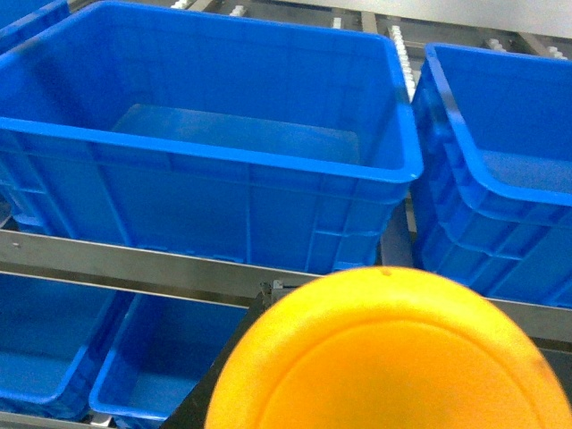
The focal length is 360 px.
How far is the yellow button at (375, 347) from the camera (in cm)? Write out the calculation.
Physical span ≈ 6.1 cm
Endpoints: (235, 347), (536, 347)
Apparent span = 536 - 235 = 301 px
Depth = focal length × physical span / apparent span = 360 × 6.1 / 301 = 7.3 cm
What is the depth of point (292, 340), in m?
0.069
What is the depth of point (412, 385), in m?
0.068
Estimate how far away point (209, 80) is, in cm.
56.6
